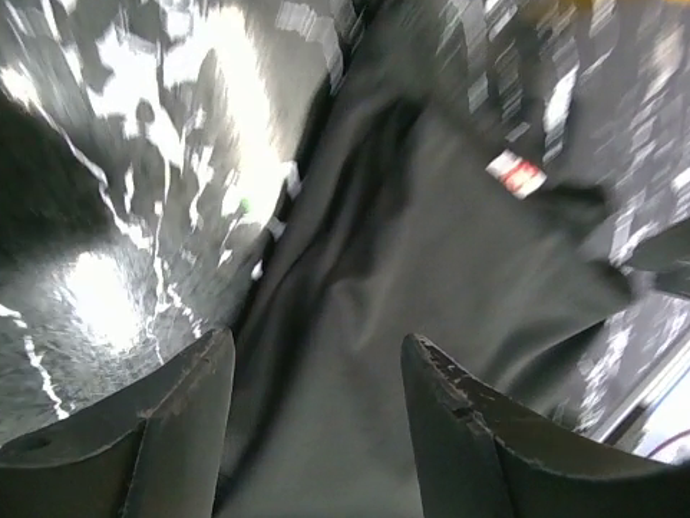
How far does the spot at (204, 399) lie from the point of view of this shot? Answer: 11.2cm
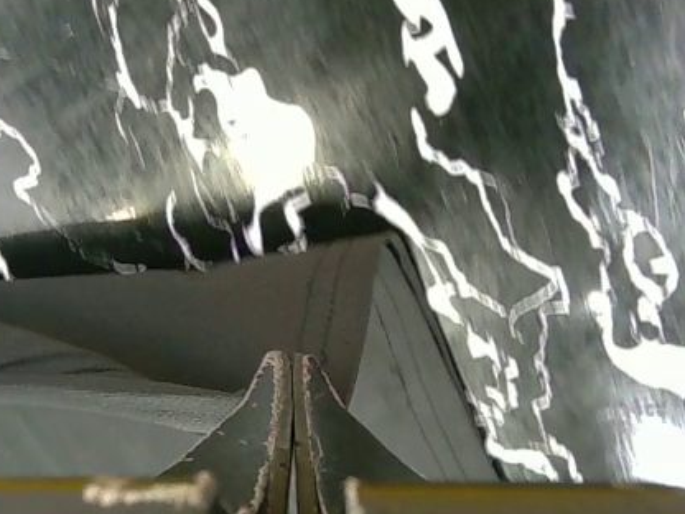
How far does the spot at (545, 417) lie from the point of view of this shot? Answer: 21.8cm
